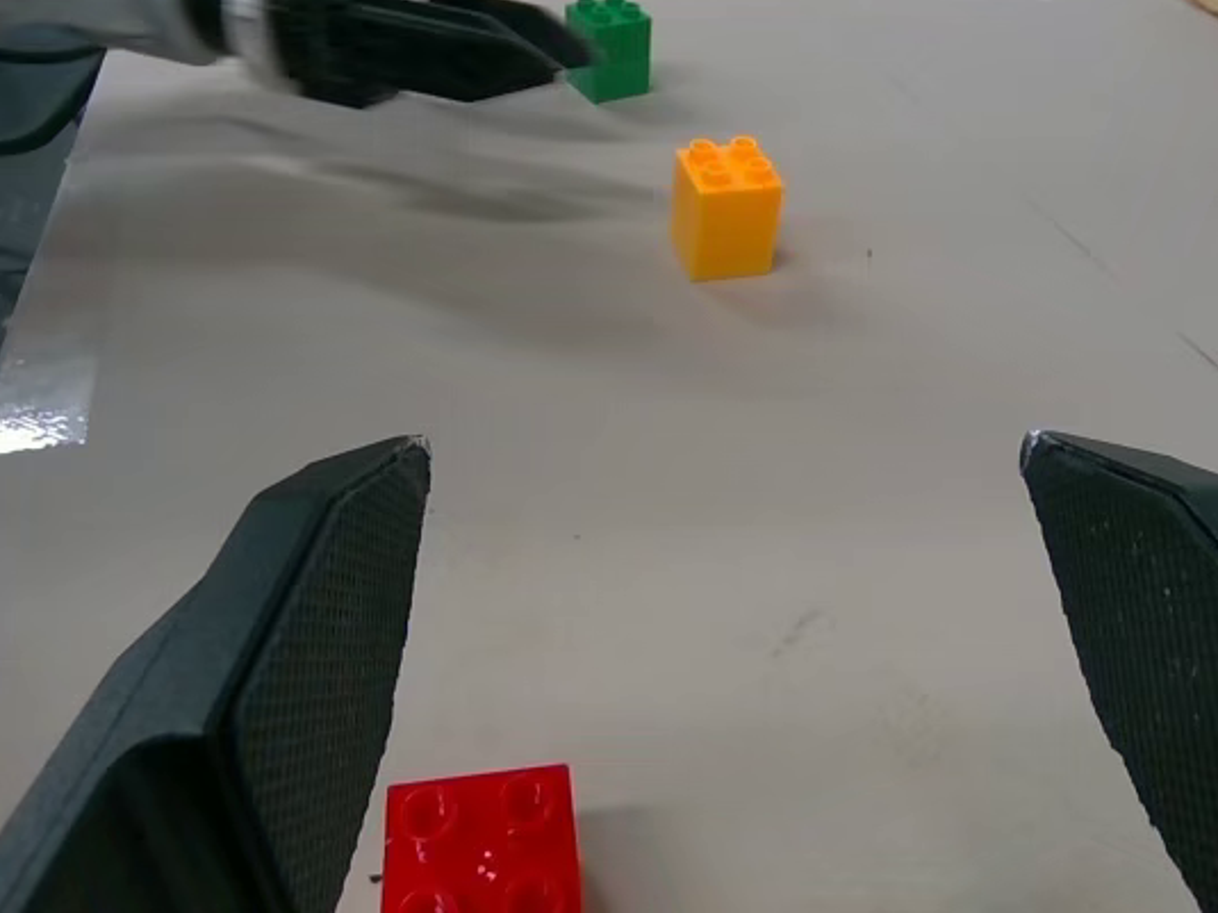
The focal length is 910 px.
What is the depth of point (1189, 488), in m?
0.076
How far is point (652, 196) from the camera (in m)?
0.363
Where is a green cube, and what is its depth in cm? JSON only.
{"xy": [611, 23], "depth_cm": 40.7}
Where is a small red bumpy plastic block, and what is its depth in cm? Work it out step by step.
Pixel: (483, 843)
Opposite edges: (385, 839), (574, 839)
Apparent span = 574 - 385 = 189 px
Physical span ~ 2.9 cm
Distance = focal length * physical span / apparent span = 910 * 2.9 / 189 = 14.0 cm
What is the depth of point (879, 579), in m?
0.224
